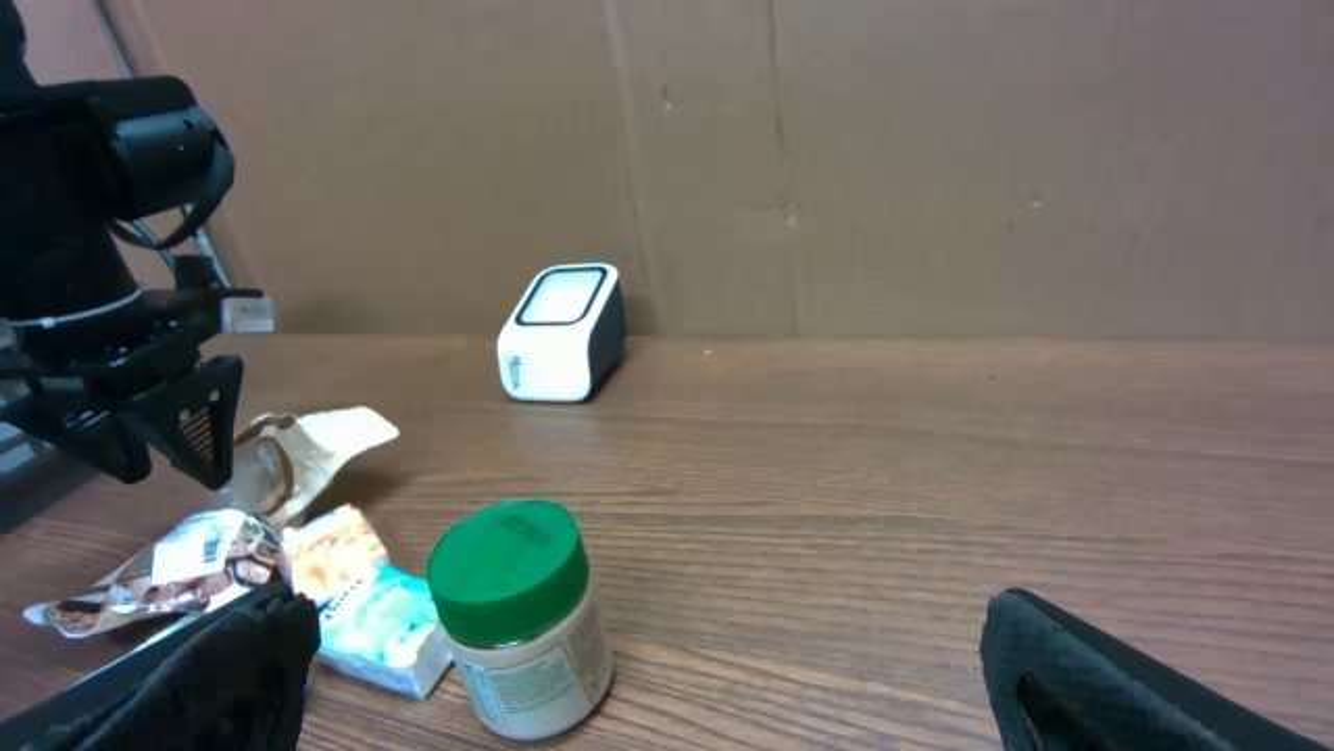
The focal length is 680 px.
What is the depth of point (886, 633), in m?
0.316
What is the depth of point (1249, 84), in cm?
44.2
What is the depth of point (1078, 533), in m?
0.356
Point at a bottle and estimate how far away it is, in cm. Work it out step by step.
Position in the image: (507, 566)
Edge pixels: (451, 644), (595, 596)
Apparent size = sqrt((595 - 451)**2 + (644 - 596)**2) = 152 px
Real size ~ 6.0 cm
Depth = focal length * real size / apparent size = 680 * 6.0 / 152 = 26.8 cm
